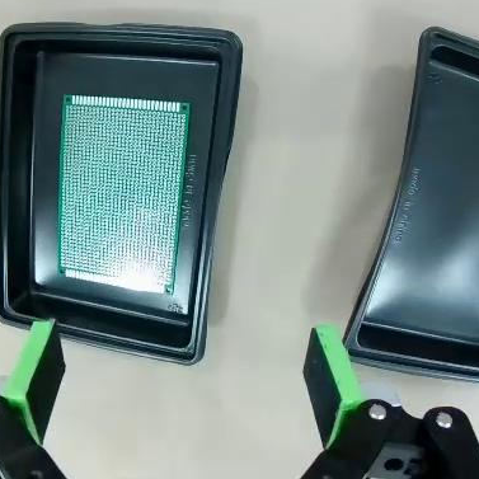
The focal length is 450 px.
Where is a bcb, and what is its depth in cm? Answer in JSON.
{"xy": [122, 197], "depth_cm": 27.9}
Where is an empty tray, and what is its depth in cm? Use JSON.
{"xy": [469, 220], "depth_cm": 23.9}
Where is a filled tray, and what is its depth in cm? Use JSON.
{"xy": [14, 183], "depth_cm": 27.1}
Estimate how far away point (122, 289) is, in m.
0.293
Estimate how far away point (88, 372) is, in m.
0.314
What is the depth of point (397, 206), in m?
0.217
